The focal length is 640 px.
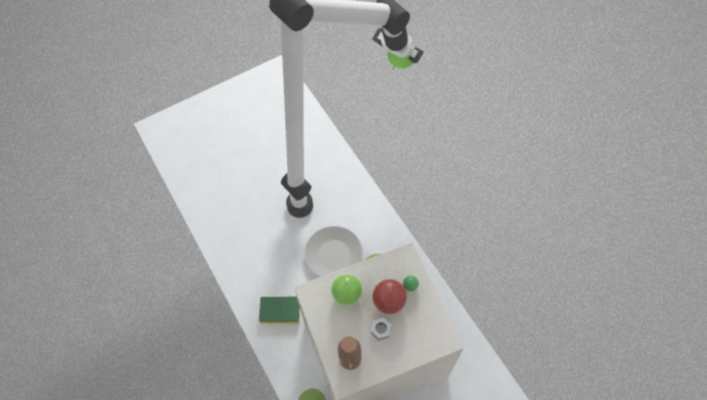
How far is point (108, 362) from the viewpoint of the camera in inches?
98.17

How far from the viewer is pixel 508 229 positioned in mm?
2729

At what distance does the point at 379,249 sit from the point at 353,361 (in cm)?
52.0

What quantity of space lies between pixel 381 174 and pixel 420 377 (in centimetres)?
153.2

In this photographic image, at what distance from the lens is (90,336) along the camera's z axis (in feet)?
8.341

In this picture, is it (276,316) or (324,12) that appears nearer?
(324,12)

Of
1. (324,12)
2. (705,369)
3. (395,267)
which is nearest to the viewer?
(324,12)

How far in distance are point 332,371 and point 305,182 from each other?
0.534 metres

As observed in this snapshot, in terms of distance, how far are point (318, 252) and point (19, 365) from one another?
151.5 centimetres

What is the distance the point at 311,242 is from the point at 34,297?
1520 millimetres

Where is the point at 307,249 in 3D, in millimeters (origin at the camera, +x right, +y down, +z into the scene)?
(-123, 132, 1706)

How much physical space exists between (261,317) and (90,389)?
3.967 feet

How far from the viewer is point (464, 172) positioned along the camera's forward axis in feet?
9.393

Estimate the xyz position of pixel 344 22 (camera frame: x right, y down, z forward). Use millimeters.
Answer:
(-17, -345, 1245)

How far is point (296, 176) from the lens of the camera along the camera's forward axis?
5.269ft

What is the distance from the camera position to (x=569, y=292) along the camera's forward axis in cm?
259.6

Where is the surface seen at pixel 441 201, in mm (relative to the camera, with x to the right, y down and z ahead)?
(383, 5, 2797)

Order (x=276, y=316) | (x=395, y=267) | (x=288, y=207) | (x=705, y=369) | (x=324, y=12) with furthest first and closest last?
(x=705, y=369), (x=288, y=207), (x=276, y=316), (x=395, y=267), (x=324, y=12)

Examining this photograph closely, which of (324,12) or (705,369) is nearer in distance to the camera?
(324,12)

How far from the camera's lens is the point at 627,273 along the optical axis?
2628 mm

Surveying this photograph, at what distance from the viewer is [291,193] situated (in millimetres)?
1661

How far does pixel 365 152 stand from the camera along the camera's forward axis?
9.580ft

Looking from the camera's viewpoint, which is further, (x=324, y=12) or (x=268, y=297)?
(x=268, y=297)
